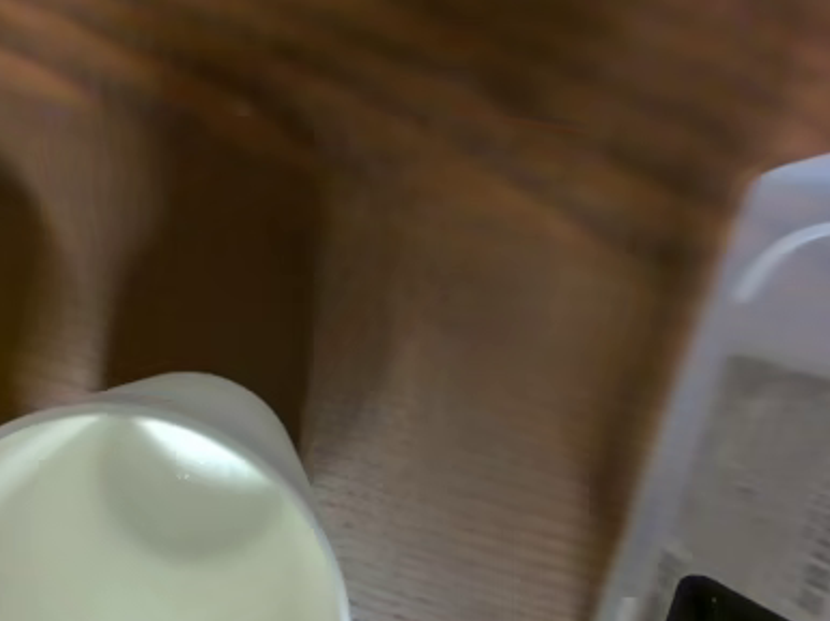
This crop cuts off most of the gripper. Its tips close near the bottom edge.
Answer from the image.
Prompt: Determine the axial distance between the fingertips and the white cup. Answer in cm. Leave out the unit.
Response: 8.7

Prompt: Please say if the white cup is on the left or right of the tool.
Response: left

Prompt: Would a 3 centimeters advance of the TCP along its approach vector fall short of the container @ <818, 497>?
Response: yes

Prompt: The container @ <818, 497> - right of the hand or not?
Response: yes

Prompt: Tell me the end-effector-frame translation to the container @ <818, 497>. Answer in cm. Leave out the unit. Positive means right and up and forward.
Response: (11.0, -2.1, 5.3)

